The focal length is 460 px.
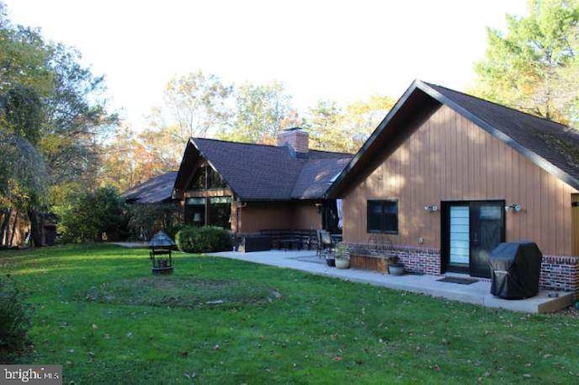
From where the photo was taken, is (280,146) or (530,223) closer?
(530,223)

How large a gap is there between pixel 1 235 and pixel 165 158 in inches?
639

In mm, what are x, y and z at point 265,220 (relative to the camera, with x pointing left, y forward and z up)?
(1051, 20172, -1249)

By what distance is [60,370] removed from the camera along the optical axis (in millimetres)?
5008

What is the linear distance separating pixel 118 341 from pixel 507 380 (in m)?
4.91

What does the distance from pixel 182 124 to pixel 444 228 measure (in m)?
32.8

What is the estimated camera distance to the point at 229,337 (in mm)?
6602

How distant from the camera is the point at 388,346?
638 cm

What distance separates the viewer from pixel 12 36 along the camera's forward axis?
1642 cm

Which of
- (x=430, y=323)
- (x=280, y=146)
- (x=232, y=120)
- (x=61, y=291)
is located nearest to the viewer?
(x=430, y=323)

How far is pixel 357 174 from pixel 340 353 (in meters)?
8.71

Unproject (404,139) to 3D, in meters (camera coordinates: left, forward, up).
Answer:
(-3.22, 12.86, 1.48)

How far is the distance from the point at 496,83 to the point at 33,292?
90.1 ft

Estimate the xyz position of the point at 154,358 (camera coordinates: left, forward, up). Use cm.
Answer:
(166, 564, -203)

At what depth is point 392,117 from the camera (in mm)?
12406

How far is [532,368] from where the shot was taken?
5.56 metres

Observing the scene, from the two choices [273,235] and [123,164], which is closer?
[273,235]

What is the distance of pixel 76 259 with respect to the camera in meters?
16.3

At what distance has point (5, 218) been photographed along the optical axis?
26.0 meters

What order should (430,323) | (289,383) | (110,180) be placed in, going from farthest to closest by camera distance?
(110,180) > (430,323) > (289,383)

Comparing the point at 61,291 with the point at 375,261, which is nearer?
the point at 61,291

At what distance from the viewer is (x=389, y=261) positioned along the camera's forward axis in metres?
12.5

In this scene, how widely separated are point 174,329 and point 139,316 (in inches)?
40.1
